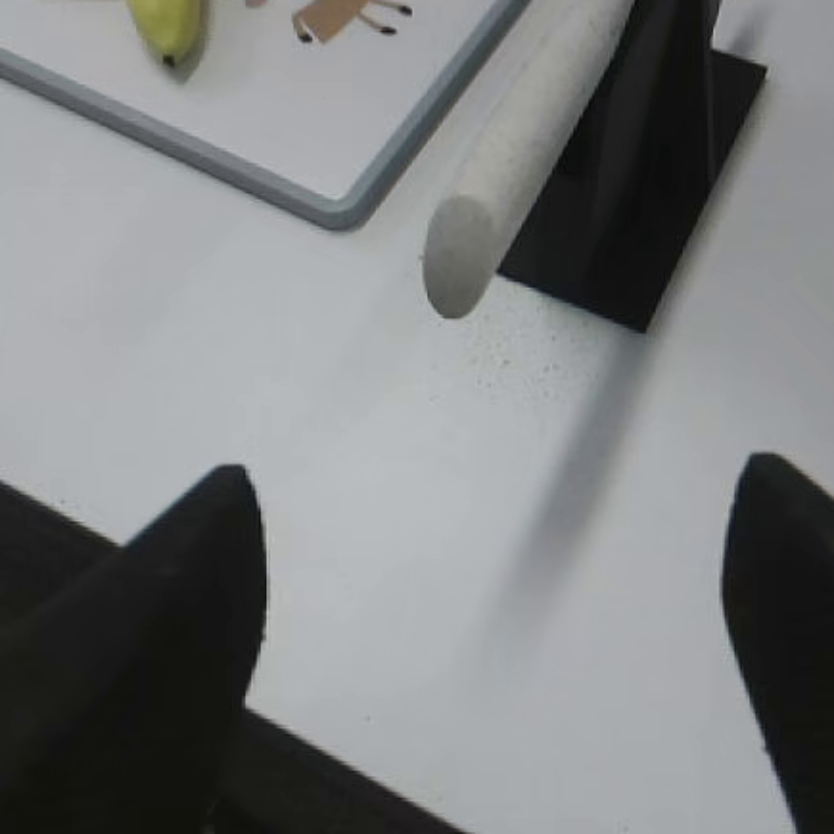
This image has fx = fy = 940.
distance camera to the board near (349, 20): 0.45 m
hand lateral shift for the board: 0.07 m to the left
